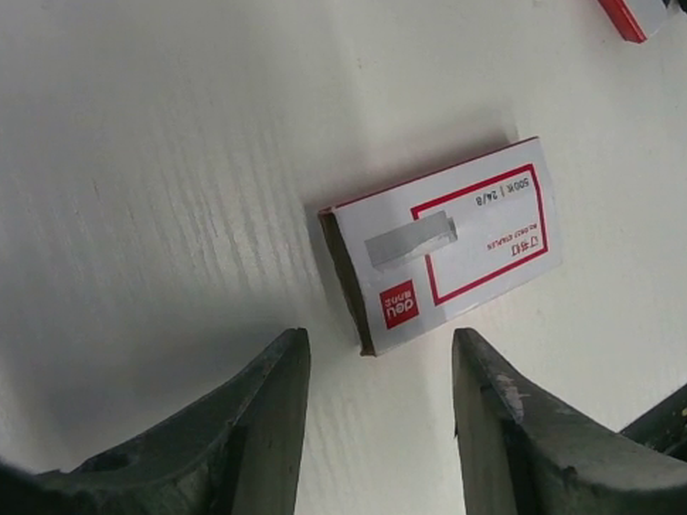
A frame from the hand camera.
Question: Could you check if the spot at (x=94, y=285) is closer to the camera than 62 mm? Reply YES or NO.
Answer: NO.

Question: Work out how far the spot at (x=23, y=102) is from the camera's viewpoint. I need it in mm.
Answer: 122 mm.

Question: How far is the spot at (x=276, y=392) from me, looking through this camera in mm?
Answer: 105 mm.

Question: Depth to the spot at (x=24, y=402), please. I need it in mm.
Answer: 126 mm.

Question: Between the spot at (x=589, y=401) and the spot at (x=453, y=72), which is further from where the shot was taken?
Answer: The spot at (x=589, y=401).

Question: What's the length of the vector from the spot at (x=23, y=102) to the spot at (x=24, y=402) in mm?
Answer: 59 mm.

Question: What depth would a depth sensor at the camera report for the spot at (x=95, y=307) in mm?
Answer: 131 mm.

